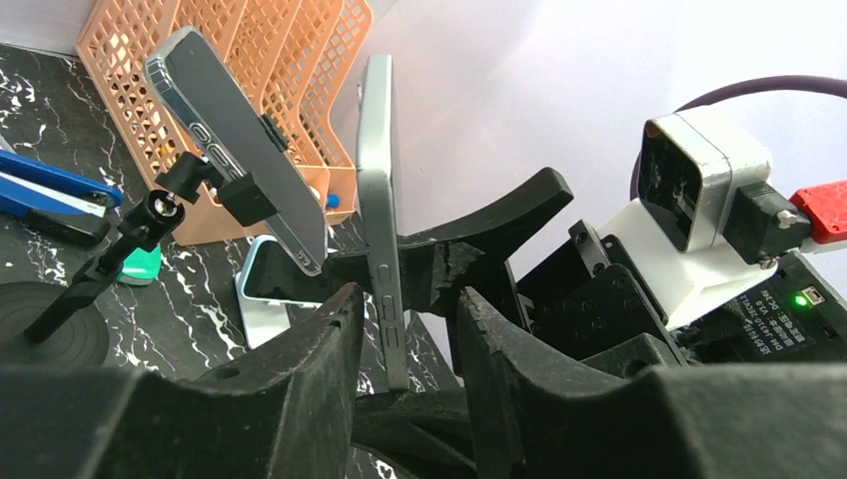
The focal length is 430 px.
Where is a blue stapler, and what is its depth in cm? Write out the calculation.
Location: (60, 202)
Edges: (42, 231), (63, 169)
Span in pixels = √((63 - 42)² + (231 - 169)²) = 65 px
Actual span ≈ 6.5 cm
Depth = focal length × actual span / span in pixels = 430 × 6.5 / 65 = 43.0 cm
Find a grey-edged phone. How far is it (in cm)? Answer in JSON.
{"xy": [378, 139], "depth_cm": 9.8}
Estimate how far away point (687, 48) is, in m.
0.623
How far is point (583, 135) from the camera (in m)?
0.702
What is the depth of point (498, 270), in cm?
22.2
